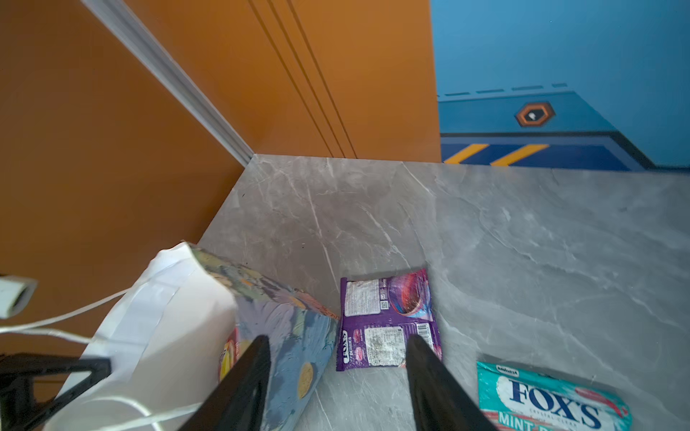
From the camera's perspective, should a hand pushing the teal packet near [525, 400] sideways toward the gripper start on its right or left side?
Right
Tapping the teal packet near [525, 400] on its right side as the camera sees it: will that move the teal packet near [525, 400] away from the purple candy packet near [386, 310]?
No
